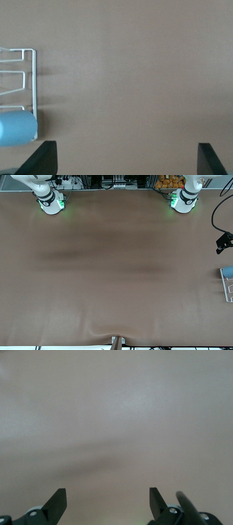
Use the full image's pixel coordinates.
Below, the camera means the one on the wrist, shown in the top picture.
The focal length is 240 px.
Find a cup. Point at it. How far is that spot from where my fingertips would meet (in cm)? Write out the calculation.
Where the fingertips would meet: at (128, 156), depth ~ 16.4 cm
Cup: at (7, 129), depth ~ 45.0 cm
Forward = object depth - fingertip depth = 45.0 - 16.4 = 28.6 cm
Right of the fingertips ~ -24.6 cm
Down from the fingertips ~ 5.7 cm
Total distance = sqrt(forward**2 + right**2 + down**2) = sqrt(28.6**2 + (-24.6)**2 + 5.7**2) = 38.2 cm
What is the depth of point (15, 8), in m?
0.615
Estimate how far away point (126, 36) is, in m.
0.613
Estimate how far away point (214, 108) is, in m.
0.603
